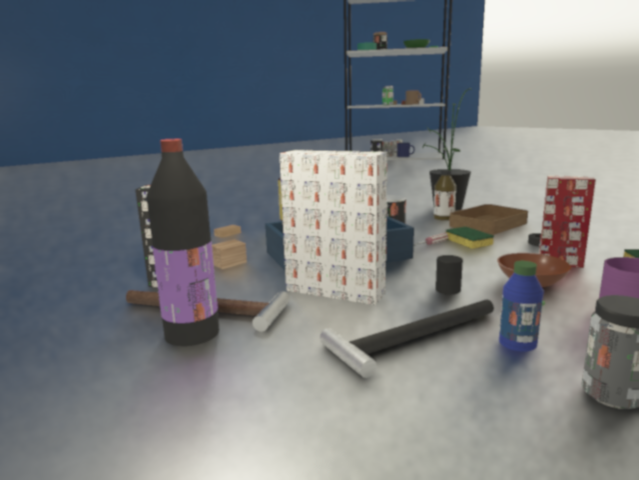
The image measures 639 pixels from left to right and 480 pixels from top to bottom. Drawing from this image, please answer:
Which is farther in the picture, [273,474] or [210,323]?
[210,323]

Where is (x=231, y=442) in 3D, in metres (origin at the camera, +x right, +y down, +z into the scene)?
(-0.098, 0.224, 0.532)

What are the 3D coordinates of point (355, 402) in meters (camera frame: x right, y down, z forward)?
(0.045, 0.202, 0.596)

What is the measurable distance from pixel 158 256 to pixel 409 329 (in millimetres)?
395

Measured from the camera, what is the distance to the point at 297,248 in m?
0.915

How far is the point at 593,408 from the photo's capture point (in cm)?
57.2

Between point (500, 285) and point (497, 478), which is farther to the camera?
point (500, 285)

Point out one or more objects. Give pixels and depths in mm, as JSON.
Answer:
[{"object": "bowl", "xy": [543, 266], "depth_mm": 993}, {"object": "cylinder", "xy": [448, 274], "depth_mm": 901}, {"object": "bottle", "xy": [521, 308], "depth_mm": 687}]

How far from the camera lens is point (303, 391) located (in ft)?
2.039

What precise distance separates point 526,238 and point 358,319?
66.0 cm

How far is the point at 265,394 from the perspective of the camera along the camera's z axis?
61.7 centimetres

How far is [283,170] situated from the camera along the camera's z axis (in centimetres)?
88.3

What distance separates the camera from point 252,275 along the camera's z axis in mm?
1043

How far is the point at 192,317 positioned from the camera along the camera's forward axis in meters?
0.735

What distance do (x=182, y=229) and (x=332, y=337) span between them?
0.889 ft

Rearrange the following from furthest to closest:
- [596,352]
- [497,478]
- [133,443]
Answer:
[596,352] → [133,443] → [497,478]

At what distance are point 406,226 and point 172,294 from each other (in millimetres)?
588

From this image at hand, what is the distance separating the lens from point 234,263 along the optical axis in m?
1.106
